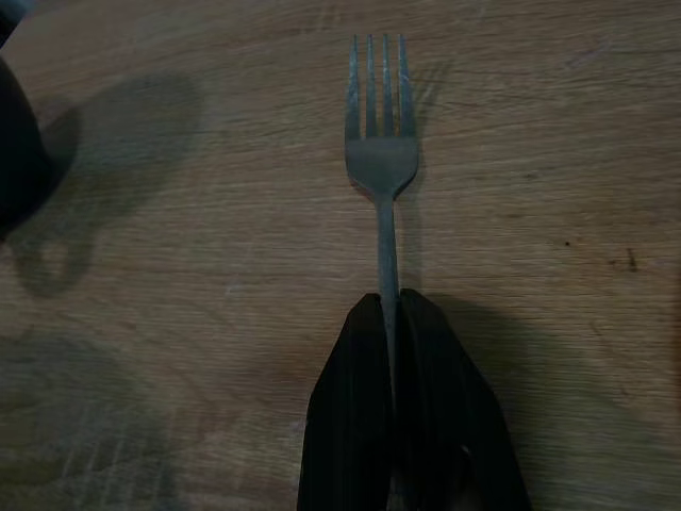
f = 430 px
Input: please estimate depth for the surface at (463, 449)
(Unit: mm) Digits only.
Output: 62
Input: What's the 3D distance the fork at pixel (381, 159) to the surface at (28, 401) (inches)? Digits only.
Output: 5.2
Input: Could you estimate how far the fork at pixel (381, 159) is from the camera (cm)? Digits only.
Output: 11.2
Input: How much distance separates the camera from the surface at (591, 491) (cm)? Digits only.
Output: 8.4
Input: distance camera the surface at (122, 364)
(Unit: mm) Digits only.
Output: 130
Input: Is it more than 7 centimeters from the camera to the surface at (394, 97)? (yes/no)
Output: yes
